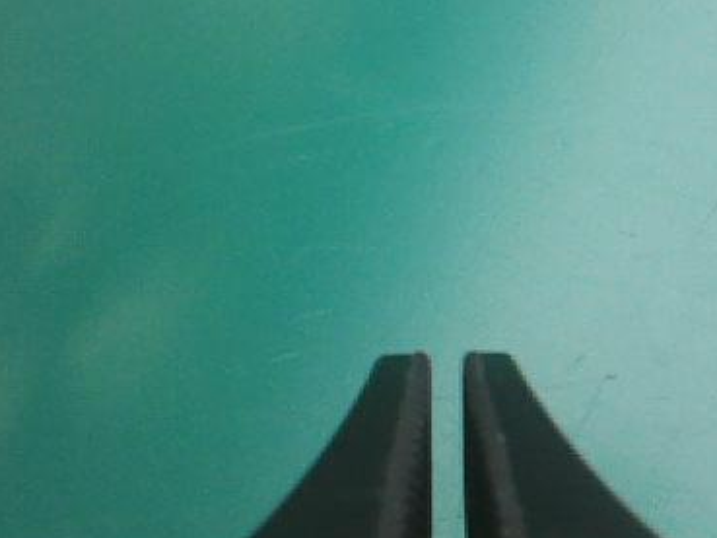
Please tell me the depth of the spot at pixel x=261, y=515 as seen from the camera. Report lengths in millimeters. About 385 millimeters from the camera.
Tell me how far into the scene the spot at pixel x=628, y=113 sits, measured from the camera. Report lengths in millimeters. Roughly 386 millimeters.
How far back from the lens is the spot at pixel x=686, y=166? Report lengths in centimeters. About 37.7 centimeters from the camera.
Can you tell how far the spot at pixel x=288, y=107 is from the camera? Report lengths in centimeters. Roughly 41.8 centimeters from the viewpoint.
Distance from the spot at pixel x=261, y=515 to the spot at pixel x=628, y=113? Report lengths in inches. They're about 8.5 inches apart.
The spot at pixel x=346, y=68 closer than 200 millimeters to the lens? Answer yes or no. No
